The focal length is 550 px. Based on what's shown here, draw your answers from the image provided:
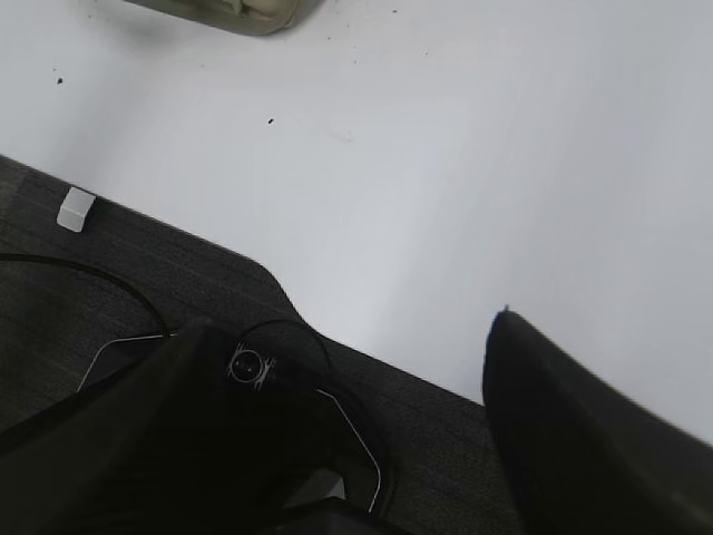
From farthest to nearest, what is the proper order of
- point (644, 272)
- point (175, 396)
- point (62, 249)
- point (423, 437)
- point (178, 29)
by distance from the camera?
point (62, 249) → point (423, 437) → point (178, 29) → point (644, 272) → point (175, 396)

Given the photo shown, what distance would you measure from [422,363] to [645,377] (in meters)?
0.113

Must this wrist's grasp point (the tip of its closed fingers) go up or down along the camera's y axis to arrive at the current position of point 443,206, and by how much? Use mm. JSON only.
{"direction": "up", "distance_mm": 49}

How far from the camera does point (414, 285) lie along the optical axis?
30.6cm

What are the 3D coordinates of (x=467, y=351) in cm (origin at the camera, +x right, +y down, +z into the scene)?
(5.8, 5.6, 29.5)

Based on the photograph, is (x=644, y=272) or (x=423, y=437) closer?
(x=644, y=272)

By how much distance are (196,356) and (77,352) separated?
1241mm

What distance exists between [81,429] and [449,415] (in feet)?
3.345

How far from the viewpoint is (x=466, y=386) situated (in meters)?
0.291

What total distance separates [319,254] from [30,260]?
1.130m

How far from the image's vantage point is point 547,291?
0.298 metres

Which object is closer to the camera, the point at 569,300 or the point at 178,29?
the point at 569,300

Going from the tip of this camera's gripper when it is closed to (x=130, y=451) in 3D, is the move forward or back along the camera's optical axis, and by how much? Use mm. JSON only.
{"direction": "back", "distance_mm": 44}

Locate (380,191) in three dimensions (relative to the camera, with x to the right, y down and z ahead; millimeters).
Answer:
(13, -33, 322)

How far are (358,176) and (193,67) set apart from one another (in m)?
0.132

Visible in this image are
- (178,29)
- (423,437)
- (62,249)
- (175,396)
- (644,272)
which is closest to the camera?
(175,396)

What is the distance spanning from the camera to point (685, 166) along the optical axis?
30.4 cm

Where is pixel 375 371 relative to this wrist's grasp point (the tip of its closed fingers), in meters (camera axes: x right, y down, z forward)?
(0.034, 0.217, 0.944)

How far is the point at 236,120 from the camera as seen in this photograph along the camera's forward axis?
1.122ft

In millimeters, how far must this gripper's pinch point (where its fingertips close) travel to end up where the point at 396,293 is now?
187

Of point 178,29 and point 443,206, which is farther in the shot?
point 178,29

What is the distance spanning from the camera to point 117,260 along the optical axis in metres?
1.204

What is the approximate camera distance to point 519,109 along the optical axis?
32.3cm

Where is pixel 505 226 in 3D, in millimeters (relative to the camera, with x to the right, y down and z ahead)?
(82, -11, 308)

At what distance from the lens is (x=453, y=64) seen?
33.4 centimetres

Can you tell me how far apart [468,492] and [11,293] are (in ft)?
3.471

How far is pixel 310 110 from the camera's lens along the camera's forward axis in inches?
13.31
